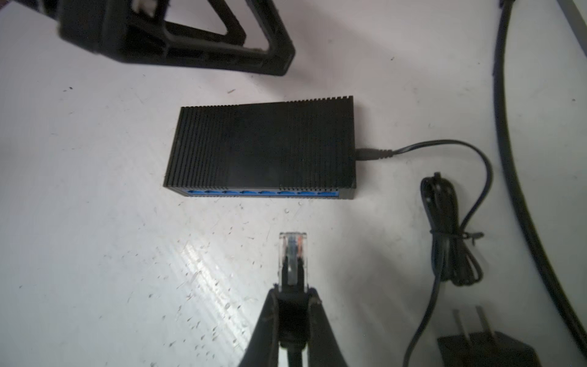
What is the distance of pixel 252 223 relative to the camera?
16.3 centimetres

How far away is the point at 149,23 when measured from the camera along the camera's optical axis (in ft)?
0.229

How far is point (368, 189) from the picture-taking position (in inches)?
6.12

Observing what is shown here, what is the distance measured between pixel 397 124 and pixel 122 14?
17.1 centimetres

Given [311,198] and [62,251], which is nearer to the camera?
[311,198]

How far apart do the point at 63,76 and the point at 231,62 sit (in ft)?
0.998

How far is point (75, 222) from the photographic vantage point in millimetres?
190

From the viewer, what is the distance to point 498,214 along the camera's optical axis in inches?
5.39

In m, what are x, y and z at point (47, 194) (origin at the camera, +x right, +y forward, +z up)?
(-0.243, 0.205, -0.013)

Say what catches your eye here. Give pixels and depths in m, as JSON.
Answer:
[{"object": "blue switch port", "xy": [287, 193], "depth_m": 0.151}, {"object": "plug", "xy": [293, 251], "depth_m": 0.082}]

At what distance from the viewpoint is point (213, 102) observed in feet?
0.668

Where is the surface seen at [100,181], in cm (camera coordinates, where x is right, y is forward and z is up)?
(-18.5, 19.8, -0.1)

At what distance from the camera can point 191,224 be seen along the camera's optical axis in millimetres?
171

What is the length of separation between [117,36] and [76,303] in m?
0.208

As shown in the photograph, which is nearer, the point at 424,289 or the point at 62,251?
the point at 424,289

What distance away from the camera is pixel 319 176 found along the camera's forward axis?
0.455 feet

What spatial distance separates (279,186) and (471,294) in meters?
0.135
